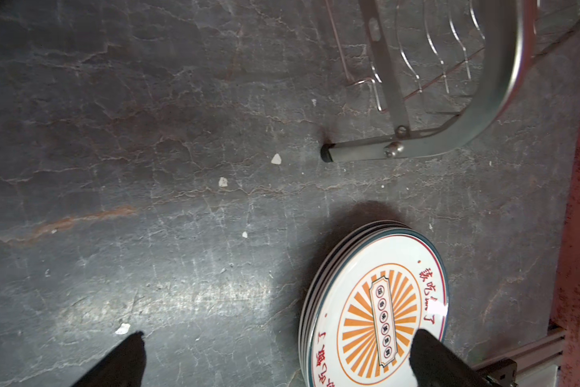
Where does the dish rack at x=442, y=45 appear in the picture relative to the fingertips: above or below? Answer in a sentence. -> The dish rack at x=442, y=45 appears above the fingertips in the picture.
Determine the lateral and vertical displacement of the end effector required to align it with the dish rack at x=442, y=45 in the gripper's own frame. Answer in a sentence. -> Aiming the tool tip at the dish rack at x=442, y=45 without moving forward requires 0.186m right and 0.089m up.
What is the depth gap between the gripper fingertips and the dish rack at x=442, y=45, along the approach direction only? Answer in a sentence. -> The approach-axis offset between the TCP and the dish rack at x=442, y=45 is 0.280m.
